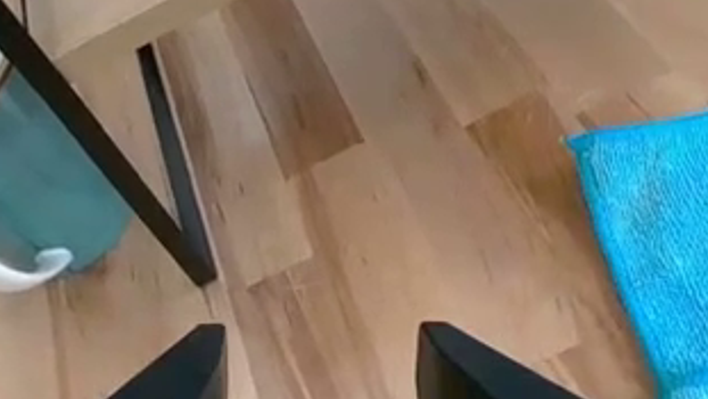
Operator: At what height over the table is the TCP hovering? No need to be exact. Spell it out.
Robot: eighteen centimetres
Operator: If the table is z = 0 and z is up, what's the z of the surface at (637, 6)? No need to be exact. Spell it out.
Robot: zero centimetres
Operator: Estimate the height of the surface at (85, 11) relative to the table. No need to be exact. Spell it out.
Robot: fifteen centimetres
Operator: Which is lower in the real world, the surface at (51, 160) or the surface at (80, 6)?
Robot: the surface at (51, 160)
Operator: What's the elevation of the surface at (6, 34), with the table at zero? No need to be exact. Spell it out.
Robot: sixteen centimetres
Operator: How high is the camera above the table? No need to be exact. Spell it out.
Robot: twenty-eight centimetres
